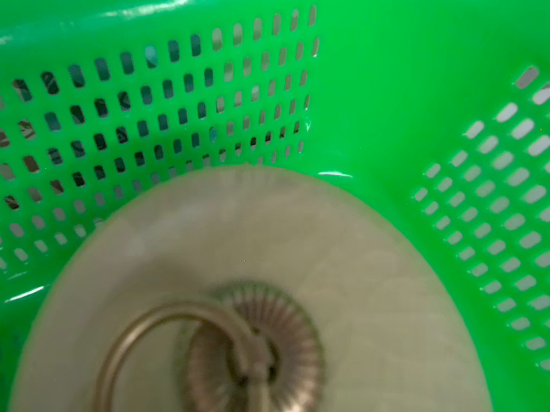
Given the gripper's current pointing direction, how far ahead of the fingertips is the bright green basket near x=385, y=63? Answer: 9 cm
Quick one: lateral offset from the jaws to the bright green basket? Answer: 6 cm to the right
how much up/down does the arm need to go, in the tool frame, to face the bright green basket straight on Answer: 6 cm up
